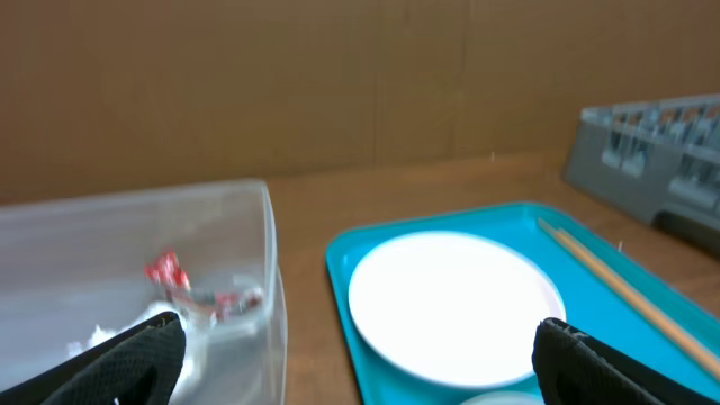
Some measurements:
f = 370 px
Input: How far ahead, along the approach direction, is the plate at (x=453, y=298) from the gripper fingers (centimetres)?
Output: approx. 20 centimetres
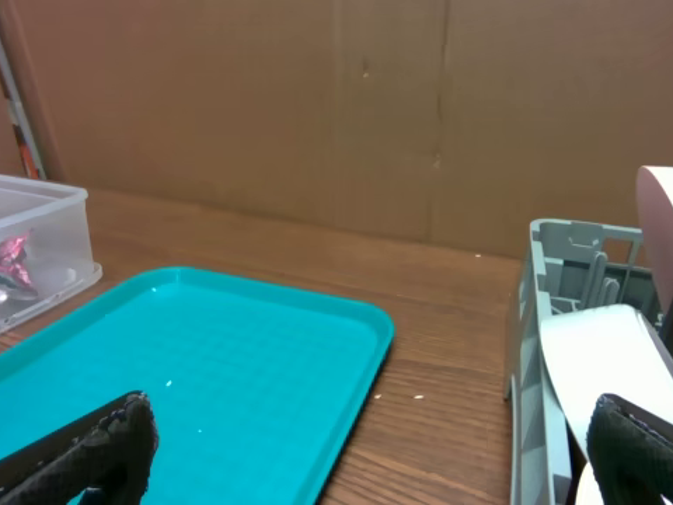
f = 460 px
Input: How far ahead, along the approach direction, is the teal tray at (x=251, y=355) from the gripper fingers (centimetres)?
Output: approx. 26 centimetres
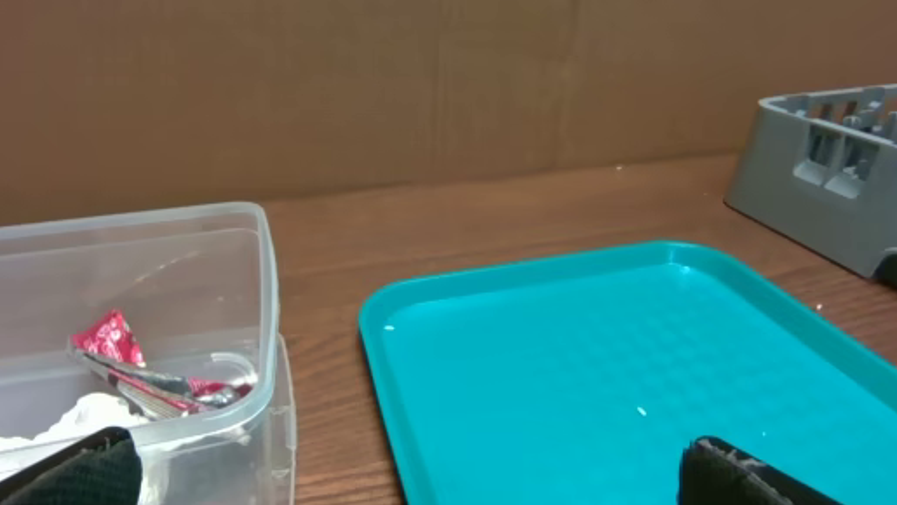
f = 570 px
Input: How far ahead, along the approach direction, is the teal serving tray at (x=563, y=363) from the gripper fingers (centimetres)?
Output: approx. 23 centimetres
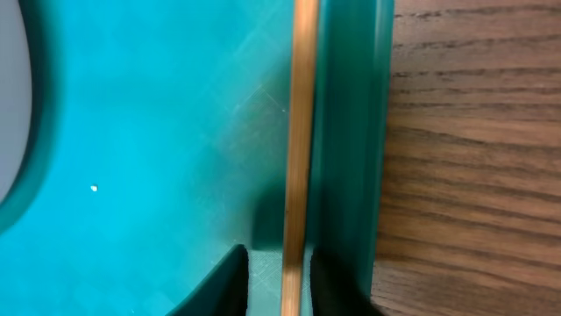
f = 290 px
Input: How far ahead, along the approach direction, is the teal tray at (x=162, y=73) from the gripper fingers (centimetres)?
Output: approx. 3 centimetres
